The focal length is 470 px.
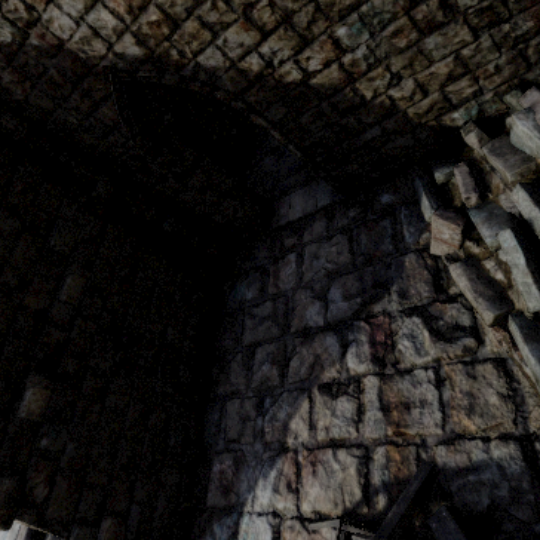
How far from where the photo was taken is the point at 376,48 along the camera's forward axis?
221 inches

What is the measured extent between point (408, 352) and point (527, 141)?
9.66 ft

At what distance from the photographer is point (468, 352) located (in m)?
5.78

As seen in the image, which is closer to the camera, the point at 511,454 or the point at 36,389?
the point at 511,454

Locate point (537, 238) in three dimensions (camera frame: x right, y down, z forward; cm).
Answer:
(284, -36, 505)

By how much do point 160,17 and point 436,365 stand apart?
5.44 m

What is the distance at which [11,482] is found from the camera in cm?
631

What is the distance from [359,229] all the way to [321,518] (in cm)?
417

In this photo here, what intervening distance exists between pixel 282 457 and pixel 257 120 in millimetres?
4958

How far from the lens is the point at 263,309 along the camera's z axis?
8768 mm

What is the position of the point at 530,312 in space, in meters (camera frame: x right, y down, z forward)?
(2.72, 0.42, 5.05)

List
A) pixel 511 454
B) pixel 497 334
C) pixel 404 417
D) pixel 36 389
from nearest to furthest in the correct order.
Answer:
pixel 511 454, pixel 497 334, pixel 404 417, pixel 36 389

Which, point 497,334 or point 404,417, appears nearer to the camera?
point 497,334

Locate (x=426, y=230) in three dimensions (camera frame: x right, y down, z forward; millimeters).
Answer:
(2263, -598, 6859)

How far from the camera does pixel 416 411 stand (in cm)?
597

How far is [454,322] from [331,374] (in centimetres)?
197

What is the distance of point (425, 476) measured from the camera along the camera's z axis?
215 inches

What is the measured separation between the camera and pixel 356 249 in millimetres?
7700

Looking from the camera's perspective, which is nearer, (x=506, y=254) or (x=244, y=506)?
(x=506, y=254)

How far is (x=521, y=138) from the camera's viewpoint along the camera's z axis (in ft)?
17.8

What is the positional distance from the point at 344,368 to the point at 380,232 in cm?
217

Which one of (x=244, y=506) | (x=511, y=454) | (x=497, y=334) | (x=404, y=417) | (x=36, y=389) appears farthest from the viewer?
(x=244, y=506)

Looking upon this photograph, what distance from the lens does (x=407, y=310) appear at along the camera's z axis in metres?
6.59
